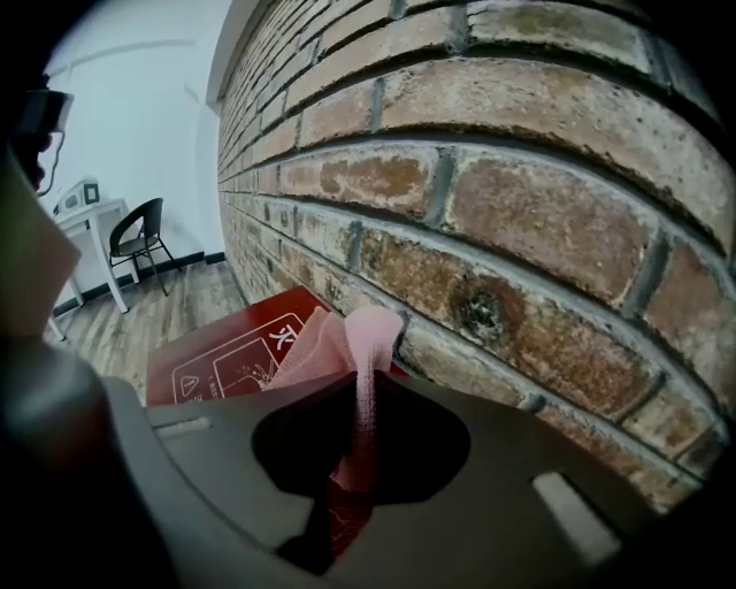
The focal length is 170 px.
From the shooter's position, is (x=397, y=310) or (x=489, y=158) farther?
(x=397, y=310)

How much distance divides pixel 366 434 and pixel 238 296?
1.243 metres

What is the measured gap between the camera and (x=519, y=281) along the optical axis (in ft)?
0.239

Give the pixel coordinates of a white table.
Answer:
[90,219]

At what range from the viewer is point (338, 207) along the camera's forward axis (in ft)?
0.489

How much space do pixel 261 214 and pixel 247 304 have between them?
0.764 meters

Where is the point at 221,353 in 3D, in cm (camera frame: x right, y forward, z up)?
(-12.5, 11.5, -5.4)

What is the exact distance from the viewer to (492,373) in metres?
0.094

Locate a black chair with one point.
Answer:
(138, 235)

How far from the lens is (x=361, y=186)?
0.124 metres

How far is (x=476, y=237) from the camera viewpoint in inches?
3.25

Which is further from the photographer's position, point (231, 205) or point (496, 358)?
point (231, 205)

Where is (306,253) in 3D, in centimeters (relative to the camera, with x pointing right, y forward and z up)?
(-8.1, 21.3, 4.6)

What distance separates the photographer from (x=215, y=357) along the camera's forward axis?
0.111 m

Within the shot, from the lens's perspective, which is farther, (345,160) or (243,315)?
(243,315)

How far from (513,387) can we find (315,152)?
26.2cm

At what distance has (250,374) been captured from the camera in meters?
0.107

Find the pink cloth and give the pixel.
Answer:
[362,342]

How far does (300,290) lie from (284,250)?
108 mm

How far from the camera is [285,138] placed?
177 millimetres
